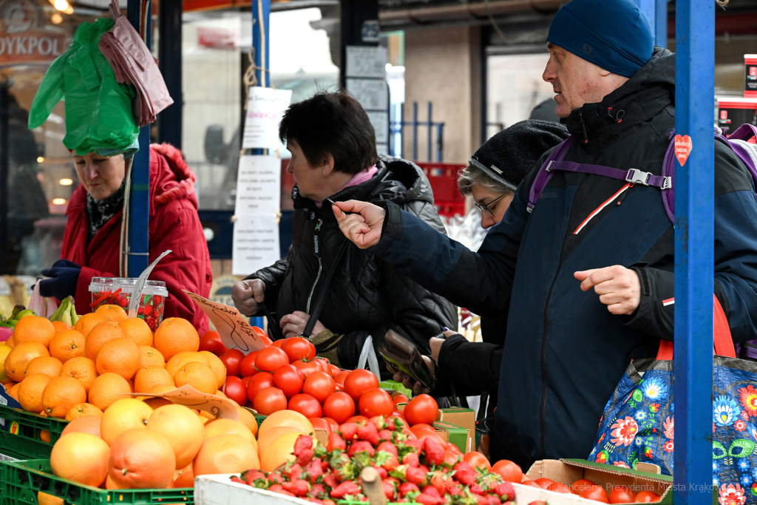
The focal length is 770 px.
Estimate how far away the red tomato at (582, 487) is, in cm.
180.0
